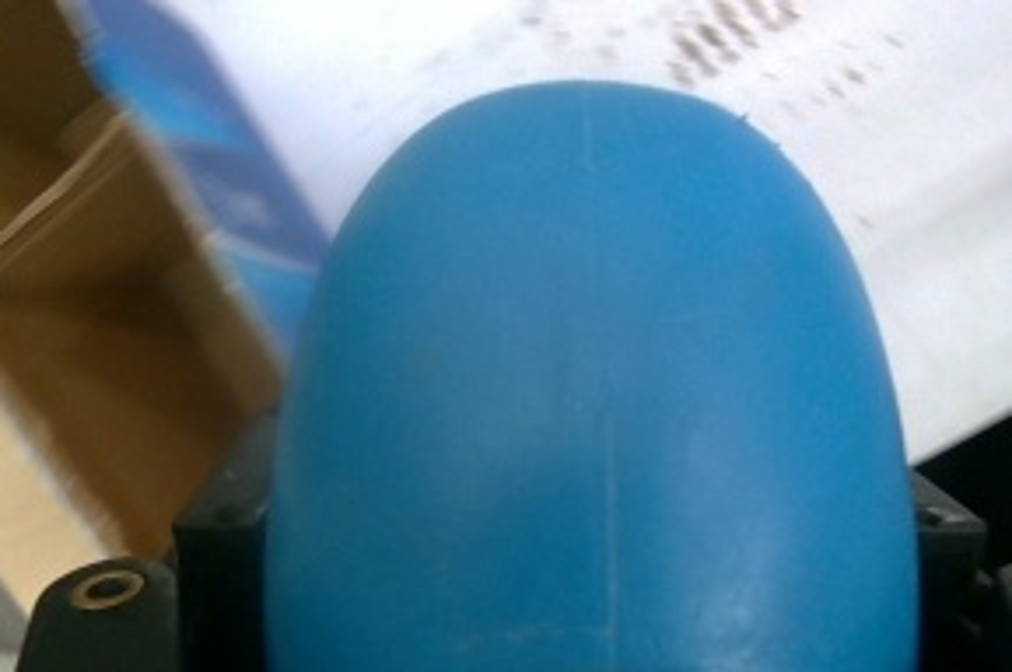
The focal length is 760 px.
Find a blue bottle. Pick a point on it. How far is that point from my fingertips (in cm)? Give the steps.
Where the fingertips would meet: pixel (535, 464), depth ≈ 11.2 cm
Blue bottle: pixel (593, 600), depth ≈ 6.1 cm
Forward = object depth − fingertip depth = 6.1 − 11.2 = -5.1 cm
Right of the fingertips ≈ 0.0 cm
Down from the fingertips ≈ 0.8 cm
Total distance = √(forward² + right² + down²) = √((-5.1)² + 0.0² + 0.8²) = 5.2 cm
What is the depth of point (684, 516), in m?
0.062
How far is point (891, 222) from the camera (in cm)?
37.1
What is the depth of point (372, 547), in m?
0.066
